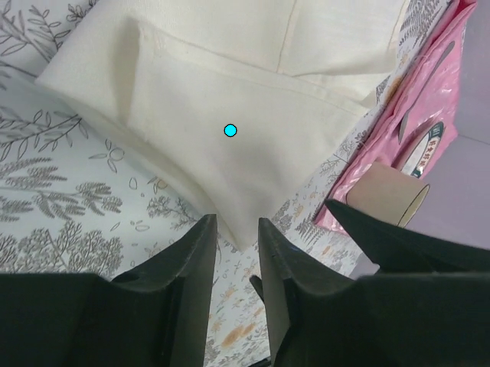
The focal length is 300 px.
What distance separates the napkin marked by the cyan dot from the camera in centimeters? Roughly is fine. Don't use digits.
twenty-two centimetres
